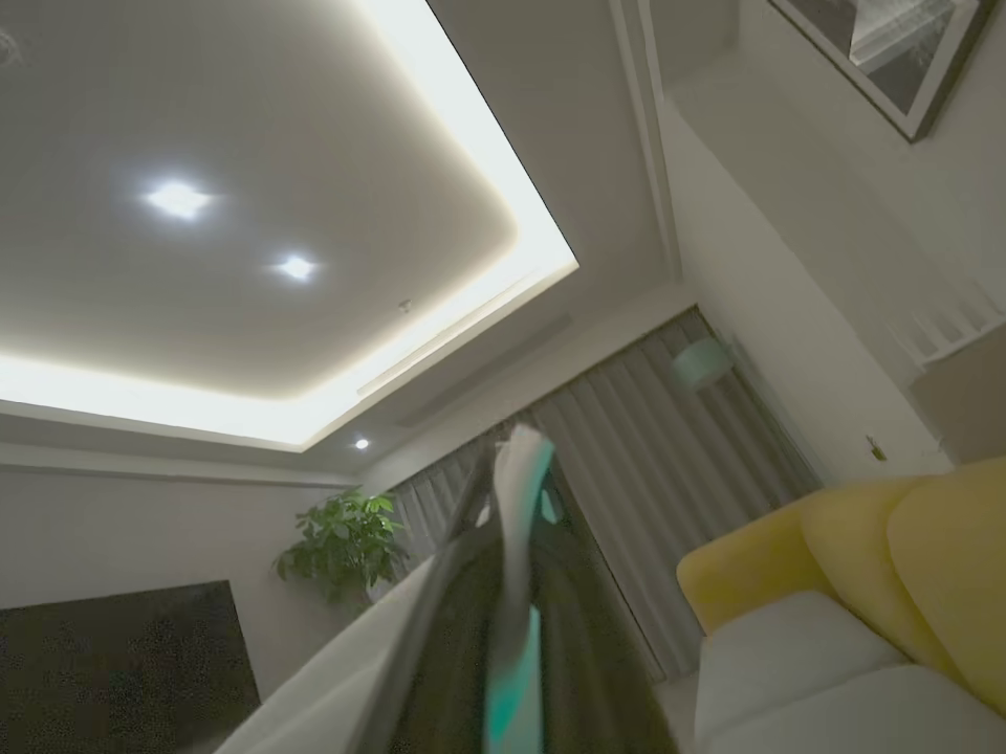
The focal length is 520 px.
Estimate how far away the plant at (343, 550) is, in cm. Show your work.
Physical span ≈ 62.9 cm
Edges: (324, 592), (369, 497)
Apparent span = √((369 − 324)² + (592 − 497)²) = 105 px
Distance from the camera = focal length × physical span / apparent span = 520 × 62.9 / 105 = 311.5 cm
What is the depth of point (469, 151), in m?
2.057
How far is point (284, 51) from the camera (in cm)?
147.4
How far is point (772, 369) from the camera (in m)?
2.507
